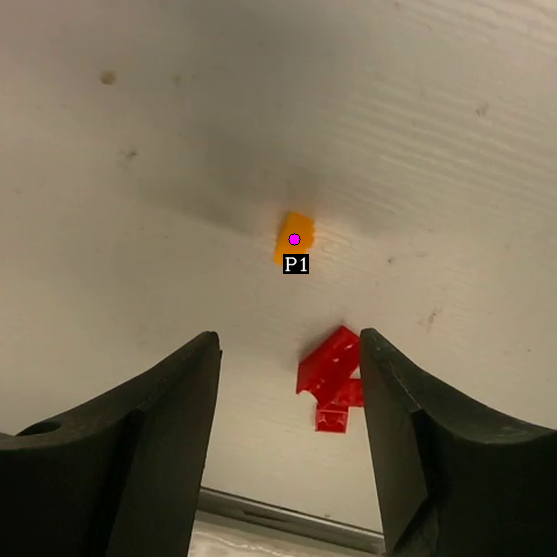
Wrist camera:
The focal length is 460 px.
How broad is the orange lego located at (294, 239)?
0.5 inches
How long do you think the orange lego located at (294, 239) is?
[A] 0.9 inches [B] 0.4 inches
A
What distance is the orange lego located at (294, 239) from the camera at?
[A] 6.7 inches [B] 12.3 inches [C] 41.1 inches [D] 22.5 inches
A
